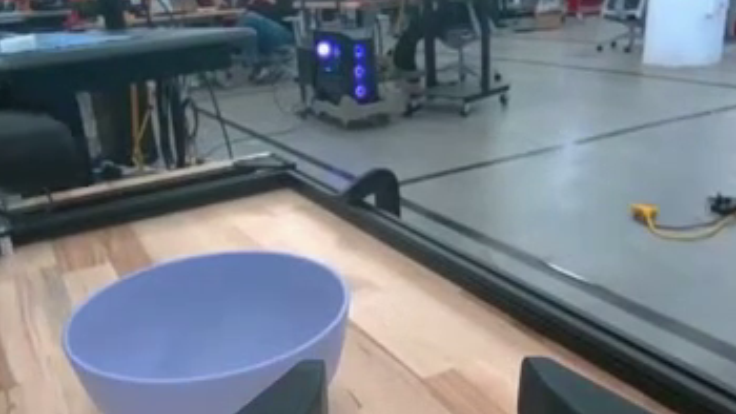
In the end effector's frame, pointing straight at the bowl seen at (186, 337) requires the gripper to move down.
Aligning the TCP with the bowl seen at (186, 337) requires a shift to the left.
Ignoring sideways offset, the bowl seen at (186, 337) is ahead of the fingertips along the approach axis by 28.1 cm.
